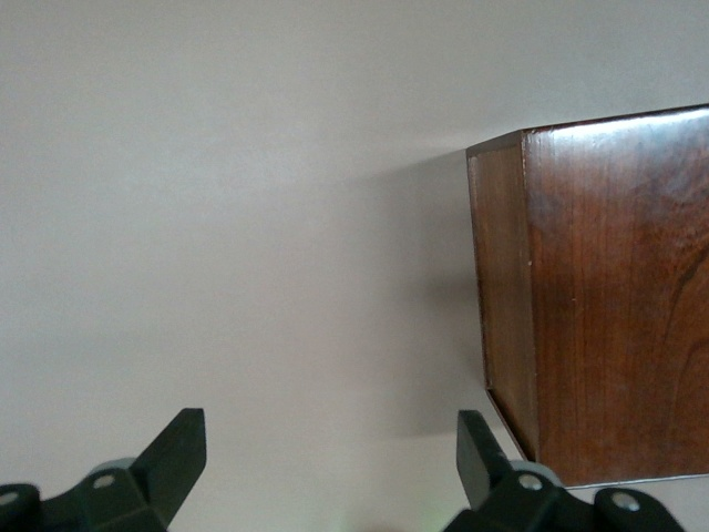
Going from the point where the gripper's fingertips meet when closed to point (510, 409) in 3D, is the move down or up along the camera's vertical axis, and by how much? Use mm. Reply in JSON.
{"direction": "down", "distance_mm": 104}

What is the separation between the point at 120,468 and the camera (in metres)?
0.130

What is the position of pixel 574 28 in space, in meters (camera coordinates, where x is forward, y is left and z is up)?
(0.529, -0.269, 0.302)

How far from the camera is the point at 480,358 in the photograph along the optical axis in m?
0.617

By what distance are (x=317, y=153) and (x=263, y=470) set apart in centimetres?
48.6

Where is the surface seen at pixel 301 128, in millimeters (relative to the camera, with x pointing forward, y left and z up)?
(564, 74, 188)

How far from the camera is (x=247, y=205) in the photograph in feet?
1.923

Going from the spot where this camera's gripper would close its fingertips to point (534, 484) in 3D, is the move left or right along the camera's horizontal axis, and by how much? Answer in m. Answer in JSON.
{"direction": "right", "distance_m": 0.052}

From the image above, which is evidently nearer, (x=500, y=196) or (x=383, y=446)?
(x=500, y=196)

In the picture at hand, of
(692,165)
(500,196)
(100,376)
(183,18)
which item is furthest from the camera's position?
(100,376)

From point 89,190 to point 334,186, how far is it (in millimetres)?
340

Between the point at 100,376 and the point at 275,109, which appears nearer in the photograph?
the point at 275,109

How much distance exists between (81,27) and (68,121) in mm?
120

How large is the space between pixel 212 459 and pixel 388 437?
27.7cm

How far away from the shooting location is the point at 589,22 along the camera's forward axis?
0.528m

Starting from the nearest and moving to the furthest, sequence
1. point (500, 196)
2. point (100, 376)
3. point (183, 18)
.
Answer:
point (500, 196)
point (183, 18)
point (100, 376)

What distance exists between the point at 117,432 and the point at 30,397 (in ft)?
0.467

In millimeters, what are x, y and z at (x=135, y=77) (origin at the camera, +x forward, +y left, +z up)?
(558, 291, 254)

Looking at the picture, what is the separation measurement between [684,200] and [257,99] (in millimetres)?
482

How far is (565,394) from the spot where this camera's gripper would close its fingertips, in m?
0.314

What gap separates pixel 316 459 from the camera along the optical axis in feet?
2.161

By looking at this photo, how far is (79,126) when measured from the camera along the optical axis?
0.572 meters

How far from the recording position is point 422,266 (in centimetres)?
59.4

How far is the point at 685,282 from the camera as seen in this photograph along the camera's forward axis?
1.227 feet

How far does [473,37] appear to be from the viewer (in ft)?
1.756

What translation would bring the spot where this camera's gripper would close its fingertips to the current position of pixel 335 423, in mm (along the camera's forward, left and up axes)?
(482, 24, -168)

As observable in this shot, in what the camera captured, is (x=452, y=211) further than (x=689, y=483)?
No
